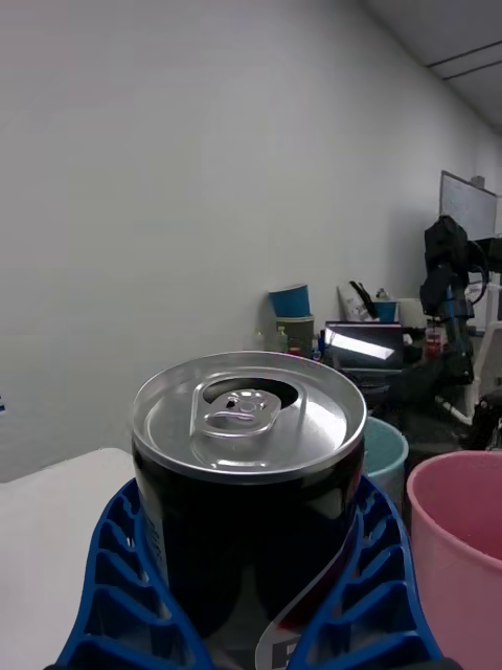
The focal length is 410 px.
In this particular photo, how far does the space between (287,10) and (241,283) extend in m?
1.383

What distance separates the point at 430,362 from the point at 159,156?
1.334m

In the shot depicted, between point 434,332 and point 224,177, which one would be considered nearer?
point 224,177

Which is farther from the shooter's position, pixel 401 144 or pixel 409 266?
pixel 409 266

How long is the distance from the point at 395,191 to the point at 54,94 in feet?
8.270

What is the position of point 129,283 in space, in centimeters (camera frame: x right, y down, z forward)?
(-42.8, -20.1, 149.9)

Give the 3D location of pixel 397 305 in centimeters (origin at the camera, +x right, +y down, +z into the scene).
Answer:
(102.0, -22.3, 277.1)

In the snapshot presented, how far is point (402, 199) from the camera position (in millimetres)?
3163

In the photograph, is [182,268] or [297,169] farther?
[297,169]

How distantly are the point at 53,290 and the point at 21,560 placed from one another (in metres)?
0.916

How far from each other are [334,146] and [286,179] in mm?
534

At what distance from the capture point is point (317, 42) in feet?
7.259

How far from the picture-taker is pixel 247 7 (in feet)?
5.953

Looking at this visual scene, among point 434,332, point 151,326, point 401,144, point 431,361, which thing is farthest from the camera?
point 401,144

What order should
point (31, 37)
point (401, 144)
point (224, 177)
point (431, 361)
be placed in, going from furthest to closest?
point (401, 144), point (224, 177), point (31, 37), point (431, 361)

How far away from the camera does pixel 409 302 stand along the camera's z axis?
2696mm

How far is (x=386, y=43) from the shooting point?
9.148ft

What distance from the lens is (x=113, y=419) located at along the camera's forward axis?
59.02 inches

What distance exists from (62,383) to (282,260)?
125.7 centimetres

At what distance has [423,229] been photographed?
3542 mm

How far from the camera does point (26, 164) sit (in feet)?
3.975

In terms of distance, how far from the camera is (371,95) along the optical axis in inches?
106.21

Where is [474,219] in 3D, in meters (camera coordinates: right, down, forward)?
(2.035, -1.063, 3.643)
